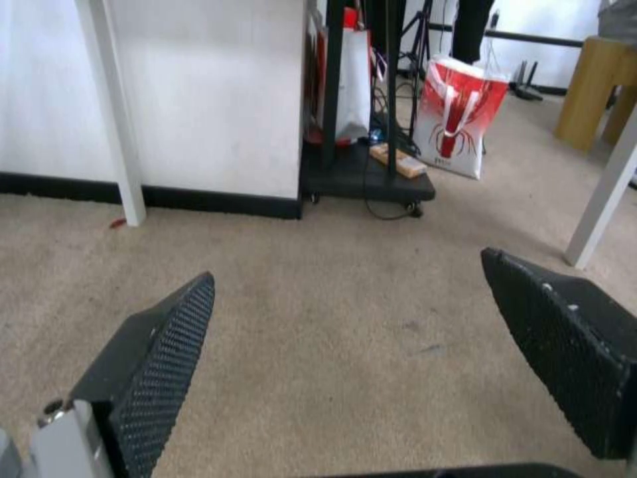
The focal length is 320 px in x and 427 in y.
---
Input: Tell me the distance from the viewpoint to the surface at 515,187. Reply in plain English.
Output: It's roughly 1237 mm from the lens.
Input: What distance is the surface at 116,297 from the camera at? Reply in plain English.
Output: I'd estimate 646 mm.
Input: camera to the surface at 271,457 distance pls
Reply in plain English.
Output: Its depth is about 456 mm.
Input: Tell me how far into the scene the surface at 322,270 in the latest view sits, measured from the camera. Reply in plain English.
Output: Looks like 767 mm.
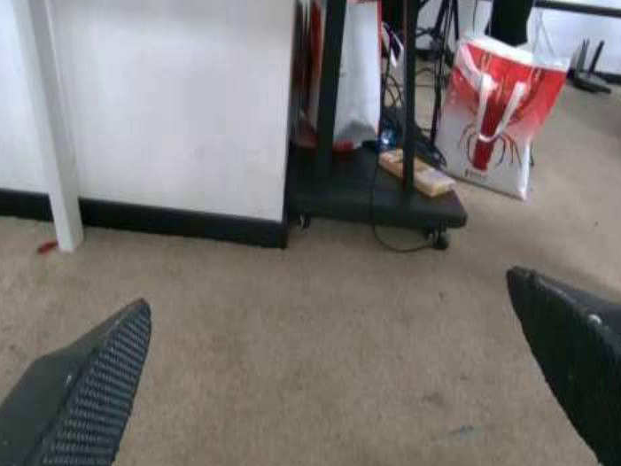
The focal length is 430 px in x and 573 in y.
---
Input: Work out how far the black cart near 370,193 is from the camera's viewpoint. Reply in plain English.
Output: 990 mm or so.
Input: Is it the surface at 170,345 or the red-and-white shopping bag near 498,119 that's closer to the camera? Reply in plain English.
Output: The surface at 170,345 is in front.
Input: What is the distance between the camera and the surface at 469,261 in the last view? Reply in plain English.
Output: It's about 974 mm away.
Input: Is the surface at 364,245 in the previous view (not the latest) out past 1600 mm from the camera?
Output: No
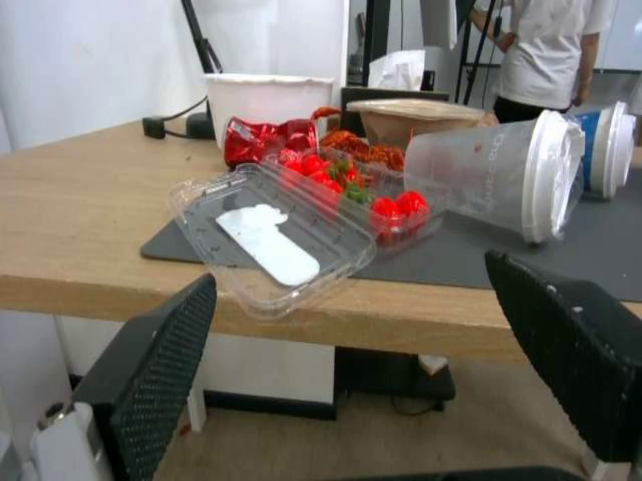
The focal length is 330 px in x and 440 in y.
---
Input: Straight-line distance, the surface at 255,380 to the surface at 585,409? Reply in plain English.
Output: They're about 1038 mm apart.
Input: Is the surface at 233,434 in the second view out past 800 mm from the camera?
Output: No
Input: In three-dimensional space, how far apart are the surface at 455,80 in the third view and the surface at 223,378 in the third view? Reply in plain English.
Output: About 2354 mm.
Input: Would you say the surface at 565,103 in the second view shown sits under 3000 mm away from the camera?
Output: Yes
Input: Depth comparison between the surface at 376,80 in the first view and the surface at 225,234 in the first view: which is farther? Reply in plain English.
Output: the surface at 376,80 in the first view
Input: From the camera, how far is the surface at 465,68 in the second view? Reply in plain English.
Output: Somewhere near 1243 mm.
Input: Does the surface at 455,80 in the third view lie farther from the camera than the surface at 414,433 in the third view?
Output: Yes
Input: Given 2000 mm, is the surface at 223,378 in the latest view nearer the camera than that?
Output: Yes
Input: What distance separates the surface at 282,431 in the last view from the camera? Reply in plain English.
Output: The camera is 1011 mm from the surface at 282,431 in the last view.
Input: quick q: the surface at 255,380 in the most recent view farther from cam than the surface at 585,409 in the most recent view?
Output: Yes
